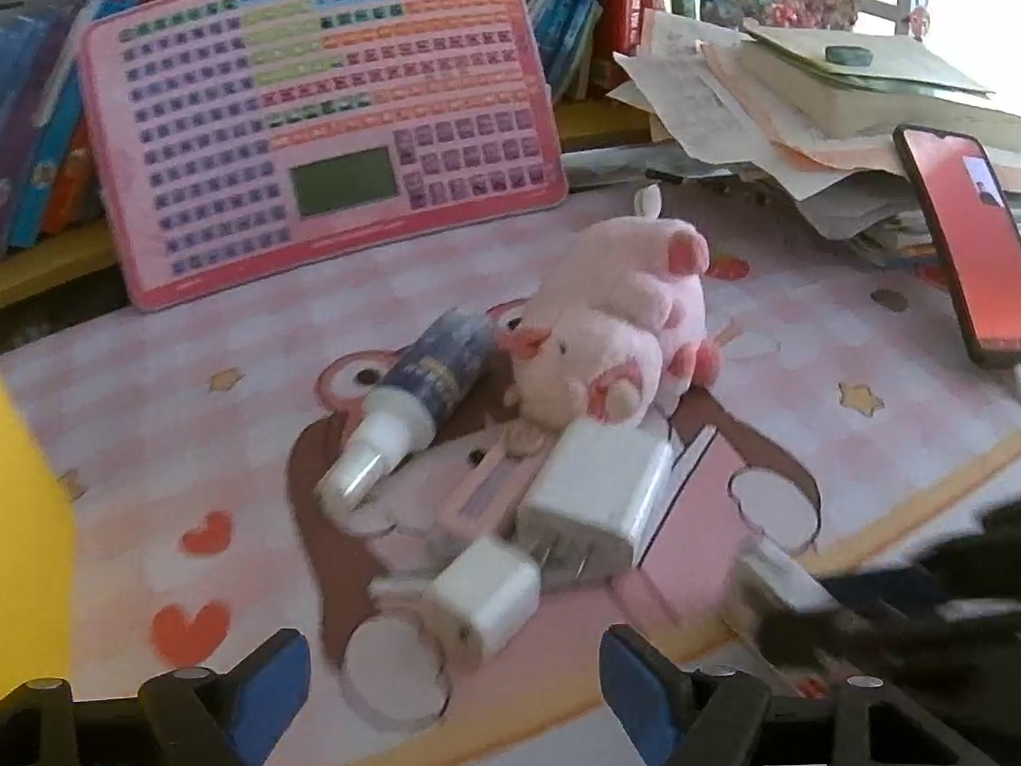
Operator: Would the white charger block near column 590, row 507 fit inside a box that only just holds the pink board near column 293, row 116?
Robot: yes
Operator: Which half of the picture (left or right) would you mask so that the red phone disappears?
Robot: right
Operator: Which way, right or left in the image, would the red phone be shoved if the white charger block near column 590, row 507 were pushed straight into it?
Robot: right
Operator: When packing a bag, which of the white charger block near column 590, row 507 or the pink board near column 293, row 116 is the less bulky item to fit in?
Robot: the white charger block
